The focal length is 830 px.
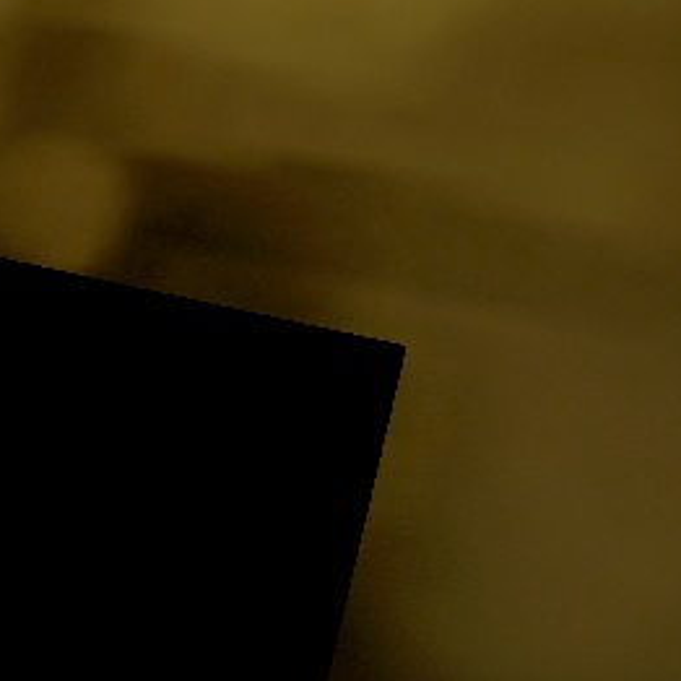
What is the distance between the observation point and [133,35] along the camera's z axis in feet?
5.45

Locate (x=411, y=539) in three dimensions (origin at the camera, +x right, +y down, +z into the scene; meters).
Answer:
(0.10, 0.32, 1.41)

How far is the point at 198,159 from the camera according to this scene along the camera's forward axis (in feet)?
5.21

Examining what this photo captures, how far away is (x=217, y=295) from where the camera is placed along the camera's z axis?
152 centimetres

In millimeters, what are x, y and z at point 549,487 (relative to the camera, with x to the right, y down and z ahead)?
(314, 230, 1425)

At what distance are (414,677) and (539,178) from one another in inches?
34.0

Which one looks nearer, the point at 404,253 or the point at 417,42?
the point at 404,253

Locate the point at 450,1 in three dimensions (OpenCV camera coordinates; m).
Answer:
(0.19, -0.65, 1.65)

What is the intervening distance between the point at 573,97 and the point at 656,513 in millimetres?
723

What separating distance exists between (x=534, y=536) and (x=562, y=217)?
0.54 meters

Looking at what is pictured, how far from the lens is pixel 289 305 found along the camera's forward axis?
4.96ft

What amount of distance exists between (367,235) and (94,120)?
0.60 m

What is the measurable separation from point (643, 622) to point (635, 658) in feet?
0.18

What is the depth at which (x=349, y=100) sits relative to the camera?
1.61m

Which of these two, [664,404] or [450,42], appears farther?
[450,42]

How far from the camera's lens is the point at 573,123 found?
1.58 metres

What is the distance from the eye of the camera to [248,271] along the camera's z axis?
1530 millimetres

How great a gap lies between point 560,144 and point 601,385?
432 millimetres

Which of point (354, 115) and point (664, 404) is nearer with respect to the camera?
point (664, 404)

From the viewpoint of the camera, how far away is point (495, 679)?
136 centimetres

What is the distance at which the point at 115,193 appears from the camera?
1.58 m
